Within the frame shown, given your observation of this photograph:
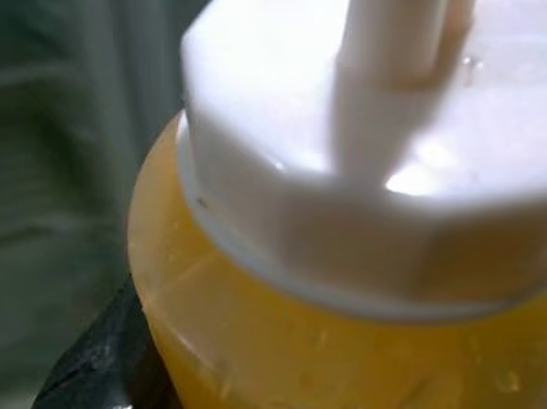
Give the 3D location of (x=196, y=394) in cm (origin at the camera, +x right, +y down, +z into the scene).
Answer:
(-0.8, 2.1, 5.9)

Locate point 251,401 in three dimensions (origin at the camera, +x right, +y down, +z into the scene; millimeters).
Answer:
(-2, 20, 54)

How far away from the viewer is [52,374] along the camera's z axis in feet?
0.207

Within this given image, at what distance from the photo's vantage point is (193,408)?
0.061m

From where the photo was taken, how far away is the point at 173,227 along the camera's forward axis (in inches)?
2.46

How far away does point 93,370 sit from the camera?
6.1cm

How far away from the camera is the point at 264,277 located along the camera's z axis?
0.056 metres

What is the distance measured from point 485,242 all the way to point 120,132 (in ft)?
1.028

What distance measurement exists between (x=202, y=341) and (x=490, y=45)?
0.147 ft

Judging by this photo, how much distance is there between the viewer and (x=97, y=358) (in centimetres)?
6.2

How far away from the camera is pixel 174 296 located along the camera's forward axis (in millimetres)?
59

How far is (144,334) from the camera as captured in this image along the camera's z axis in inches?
2.47

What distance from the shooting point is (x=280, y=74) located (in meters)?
0.056

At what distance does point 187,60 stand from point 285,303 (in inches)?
1.09

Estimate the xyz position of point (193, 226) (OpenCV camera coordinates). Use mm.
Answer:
(-9, 3, 61)

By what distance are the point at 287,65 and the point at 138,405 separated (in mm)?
40
